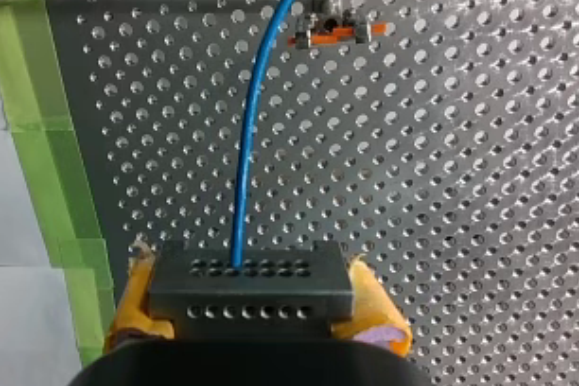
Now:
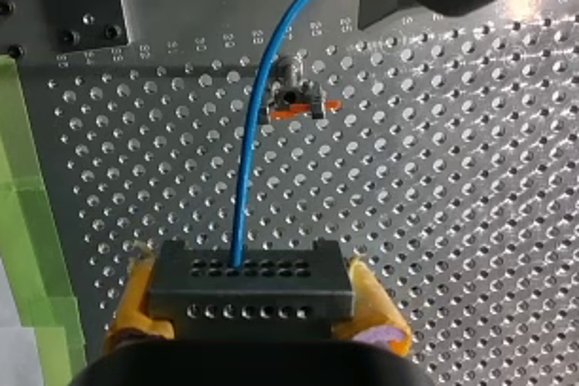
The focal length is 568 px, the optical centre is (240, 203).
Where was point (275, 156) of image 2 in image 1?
[308, 98]
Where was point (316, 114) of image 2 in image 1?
[361, 39]
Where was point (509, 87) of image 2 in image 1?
[560, 26]
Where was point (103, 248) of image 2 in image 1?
[131, 192]
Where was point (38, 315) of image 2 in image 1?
[68, 256]
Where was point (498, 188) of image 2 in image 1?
[542, 134]
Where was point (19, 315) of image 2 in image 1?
[49, 255]
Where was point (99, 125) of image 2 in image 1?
[128, 64]
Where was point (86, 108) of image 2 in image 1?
[114, 46]
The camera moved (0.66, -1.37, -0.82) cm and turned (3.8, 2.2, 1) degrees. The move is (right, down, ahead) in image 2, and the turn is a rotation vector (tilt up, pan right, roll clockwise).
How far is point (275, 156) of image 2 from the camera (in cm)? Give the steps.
Same point in image 1: (308, 98)
Lens distortion: small
Corrected for the turn = (308, 98) rotated by (-3.8, -2.2, -1) degrees = (284, 136)
Disparity in y = 136 - 156 = -20 px
Pixels from centre = 136 - 203 = -67 px
Depth = (focal length * move down - pixels from centre * move ahead) / disparity = (568 * (-1.37) - (-67) * (-0.82)) / (-20) = (-778.16 - 54.94) / (-20) = -833.1 / (-20) = 41.7 cm
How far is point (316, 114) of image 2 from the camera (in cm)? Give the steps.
Same point in image 1: (361, 39)
Lens distortion: small
Corrected for the turn = (361, 39) rotated by (-3.8, -2.2, -1) degrees = (334, 78)
Disparity in y = 78 - 114 = -36 px
Pixels from centre = 78 - 203 = -125 px
Depth = (focal length * move down - pixels from centre * move ahead) / disparity = (568 * (-1.37) - (-125) * (-0.82)) / (-36) = (-778.16 - 102.5) / (-36) = -880.66 / (-36) = 24.5 cm
